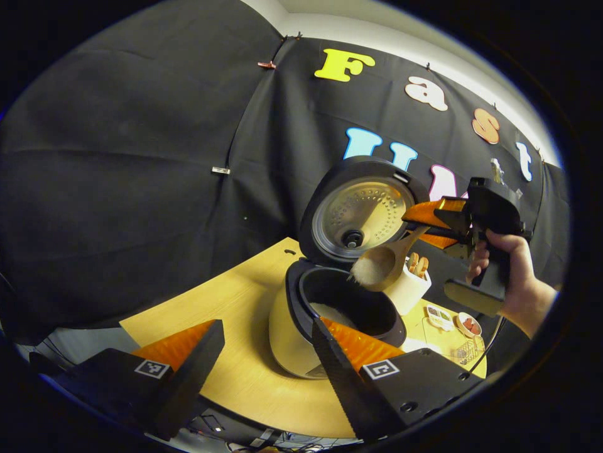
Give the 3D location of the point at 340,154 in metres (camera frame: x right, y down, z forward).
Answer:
(0.185, -0.367, 0.851)

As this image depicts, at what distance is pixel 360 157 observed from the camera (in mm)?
300

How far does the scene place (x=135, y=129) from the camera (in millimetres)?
392

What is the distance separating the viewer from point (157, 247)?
2.200 feet

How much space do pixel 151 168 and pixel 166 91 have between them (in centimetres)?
32.7

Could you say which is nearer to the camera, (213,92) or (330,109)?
(213,92)

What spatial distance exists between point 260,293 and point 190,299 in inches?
7.16

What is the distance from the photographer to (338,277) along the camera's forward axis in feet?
1.367

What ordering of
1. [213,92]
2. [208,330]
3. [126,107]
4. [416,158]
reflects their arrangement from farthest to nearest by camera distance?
[416,158] → [213,92] → [126,107] → [208,330]

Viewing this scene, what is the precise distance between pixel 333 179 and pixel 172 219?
2.301 feet

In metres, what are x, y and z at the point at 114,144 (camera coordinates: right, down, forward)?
(-0.534, -0.288, 0.346)

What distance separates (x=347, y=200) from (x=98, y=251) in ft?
2.495

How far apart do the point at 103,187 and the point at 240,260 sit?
804mm

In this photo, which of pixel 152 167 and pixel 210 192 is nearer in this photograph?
pixel 152 167

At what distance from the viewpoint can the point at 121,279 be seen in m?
0.515

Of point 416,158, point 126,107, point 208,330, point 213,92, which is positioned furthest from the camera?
point 416,158

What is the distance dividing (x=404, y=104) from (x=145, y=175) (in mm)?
1164

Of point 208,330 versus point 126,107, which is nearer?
point 208,330

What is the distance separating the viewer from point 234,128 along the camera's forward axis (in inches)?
32.32

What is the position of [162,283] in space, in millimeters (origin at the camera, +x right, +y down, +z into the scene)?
(-641, 309, 741)

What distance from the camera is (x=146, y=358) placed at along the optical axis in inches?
2.20

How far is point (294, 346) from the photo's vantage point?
23.6 cm

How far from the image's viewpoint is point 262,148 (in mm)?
910
